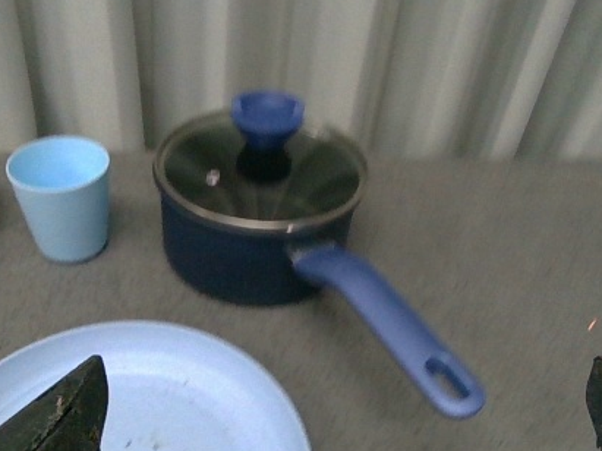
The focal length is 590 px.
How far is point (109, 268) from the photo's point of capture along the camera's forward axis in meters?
0.488

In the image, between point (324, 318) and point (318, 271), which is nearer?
point (318, 271)

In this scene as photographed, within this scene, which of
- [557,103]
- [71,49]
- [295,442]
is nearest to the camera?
[295,442]

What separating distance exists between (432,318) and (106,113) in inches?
15.58

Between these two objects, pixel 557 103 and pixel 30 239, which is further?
pixel 557 103

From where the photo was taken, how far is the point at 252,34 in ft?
2.073

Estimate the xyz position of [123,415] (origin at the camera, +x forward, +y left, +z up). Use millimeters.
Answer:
(371, 115, -123)

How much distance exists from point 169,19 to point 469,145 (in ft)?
1.281

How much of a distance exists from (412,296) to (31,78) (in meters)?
0.447

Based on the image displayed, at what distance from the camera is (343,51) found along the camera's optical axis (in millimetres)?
632

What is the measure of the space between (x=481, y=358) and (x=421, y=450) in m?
0.106

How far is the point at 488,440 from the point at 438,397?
12.2cm

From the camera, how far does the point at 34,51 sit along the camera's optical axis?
1.933 feet

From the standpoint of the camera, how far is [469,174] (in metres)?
0.694

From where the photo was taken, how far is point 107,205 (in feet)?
1.580

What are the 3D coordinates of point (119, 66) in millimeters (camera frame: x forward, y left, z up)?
(587, 183, 160)

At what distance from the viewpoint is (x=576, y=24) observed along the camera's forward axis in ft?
2.185

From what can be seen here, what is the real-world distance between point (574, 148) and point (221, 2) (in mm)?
471

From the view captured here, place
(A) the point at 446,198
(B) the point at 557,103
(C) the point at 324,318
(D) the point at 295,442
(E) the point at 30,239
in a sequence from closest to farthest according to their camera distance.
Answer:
(D) the point at 295,442, (C) the point at 324,318, (E) the point at 30,239, (A) the point at 446,198, (B) the point at 557,103

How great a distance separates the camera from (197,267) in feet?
1.497

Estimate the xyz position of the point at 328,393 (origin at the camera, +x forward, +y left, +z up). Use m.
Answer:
(0.412, -0.020, -0.119)

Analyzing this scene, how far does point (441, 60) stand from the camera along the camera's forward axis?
2.132 feet

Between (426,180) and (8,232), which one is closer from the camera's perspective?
(8,232)
